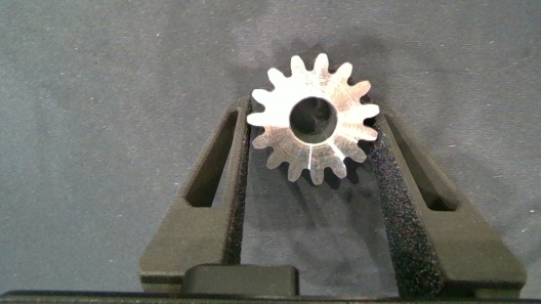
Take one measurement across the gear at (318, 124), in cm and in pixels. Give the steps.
Real span ≈ 3.8 cm
Edge pixels: (269, 75), (353, 160)
Span in pixels = sqrt((353 - 269)^2 + (160 - 75)^2) = 120 px
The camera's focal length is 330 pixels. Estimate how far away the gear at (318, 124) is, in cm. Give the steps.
Distance = focal length * real span / span in pixels = 330 * 3.8 / 120 = 10.4 cm
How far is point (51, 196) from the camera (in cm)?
13.9
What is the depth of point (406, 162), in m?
0.09
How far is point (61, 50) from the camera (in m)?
0.13
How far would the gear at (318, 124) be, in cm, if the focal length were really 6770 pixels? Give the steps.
Distance = focal length * real span / span in pixels = 6770 * 3.8 / 120 = 214.4 cm
